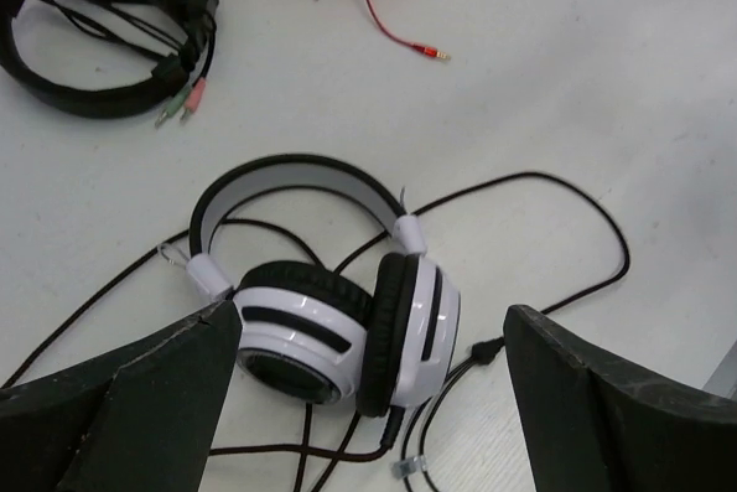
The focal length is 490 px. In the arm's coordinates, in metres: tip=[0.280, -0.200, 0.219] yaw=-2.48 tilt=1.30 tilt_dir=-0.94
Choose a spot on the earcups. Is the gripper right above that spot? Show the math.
Earcups: pixel (335, 330)
Spot straight below the gripper: (351, 384)
Offset right in the image ≈ -0.010 m
Offset up in the image ≈ 0.024 m
Image right, in the arm's axes = (cos(yaw), sin(yaw)) = (cos(-2.48), sin(-2.48)) = (-0.789, -0.614)
Image up, in the arm's axes = (-sin(yaw), cos(yaw)) = (0.614, -0.789)
Move = offset right × image right + offset up × image up = -0.010 × (-0.789, -0.614) + 0.024 × (0.614, -0.789) = (0.023, -0.013) m
Goal = tip + move = (0.280, -0.200) + (0.023, -0.013) = (0.303, -0.213) m
Distance to move = √(0.023² + (-0.013)²) = 0.026 m
Lined up (within 0.02 m)? 0.026 ≥ 0.02, so no
